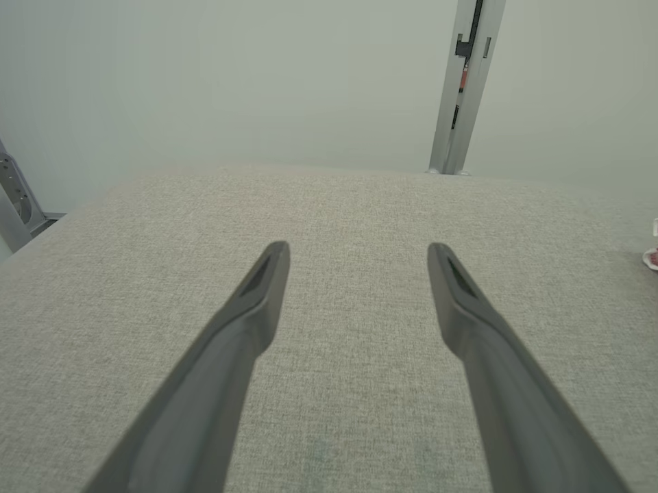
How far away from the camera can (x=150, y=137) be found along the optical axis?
28.89 inches

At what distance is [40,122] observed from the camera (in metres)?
0.735

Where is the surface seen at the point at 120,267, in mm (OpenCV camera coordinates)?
(-161, 16, 267)

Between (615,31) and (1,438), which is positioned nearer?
(1,438)

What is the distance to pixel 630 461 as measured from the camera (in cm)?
15.0

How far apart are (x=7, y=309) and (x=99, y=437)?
142 millimetres

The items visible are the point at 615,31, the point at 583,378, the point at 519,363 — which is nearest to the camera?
the point at 519,363

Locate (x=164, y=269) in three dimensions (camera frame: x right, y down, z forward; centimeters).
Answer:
(-12.5, 1.7, 26.3)

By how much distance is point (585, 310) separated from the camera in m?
0.218

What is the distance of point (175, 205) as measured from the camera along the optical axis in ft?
1.121

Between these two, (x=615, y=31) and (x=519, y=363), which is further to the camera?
(x=615, y=31)

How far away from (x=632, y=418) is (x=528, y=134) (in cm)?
63.4

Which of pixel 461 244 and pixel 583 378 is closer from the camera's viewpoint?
pixel 583 378

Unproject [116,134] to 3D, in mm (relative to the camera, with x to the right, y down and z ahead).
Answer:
(-462, -245, 737)

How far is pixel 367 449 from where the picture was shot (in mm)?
161

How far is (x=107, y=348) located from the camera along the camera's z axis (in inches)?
8.19

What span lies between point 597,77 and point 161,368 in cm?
80.4

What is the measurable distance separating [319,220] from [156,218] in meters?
0.154

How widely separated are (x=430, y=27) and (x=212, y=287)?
1.919ft

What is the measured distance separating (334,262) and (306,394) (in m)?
0.105

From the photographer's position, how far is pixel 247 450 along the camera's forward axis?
163mm

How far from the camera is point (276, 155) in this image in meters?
0.731

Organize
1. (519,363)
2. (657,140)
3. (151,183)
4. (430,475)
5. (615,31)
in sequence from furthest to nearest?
(657,140) → (615,31) → (151,183) → (430,475) → (519,363)
